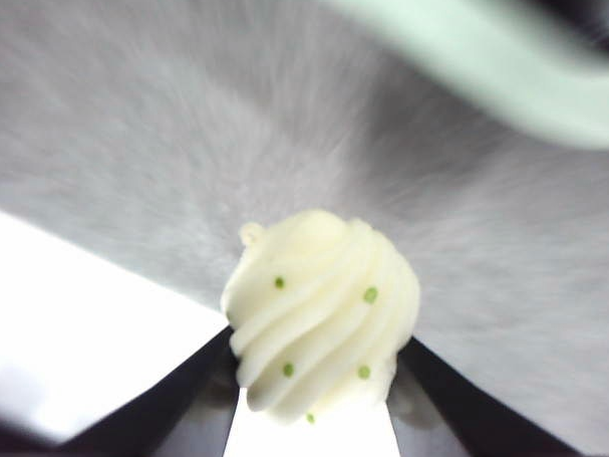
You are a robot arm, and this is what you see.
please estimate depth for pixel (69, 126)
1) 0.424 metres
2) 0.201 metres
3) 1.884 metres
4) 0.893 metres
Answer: 2
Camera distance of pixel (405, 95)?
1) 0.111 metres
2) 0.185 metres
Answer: 2
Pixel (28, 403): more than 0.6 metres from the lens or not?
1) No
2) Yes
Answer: 1
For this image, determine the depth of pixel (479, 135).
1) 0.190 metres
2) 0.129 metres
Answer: 1
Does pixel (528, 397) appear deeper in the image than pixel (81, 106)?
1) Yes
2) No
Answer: 1
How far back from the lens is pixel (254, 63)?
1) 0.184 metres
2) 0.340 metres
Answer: 1
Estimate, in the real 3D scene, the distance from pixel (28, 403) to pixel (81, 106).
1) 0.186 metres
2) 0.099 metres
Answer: 1
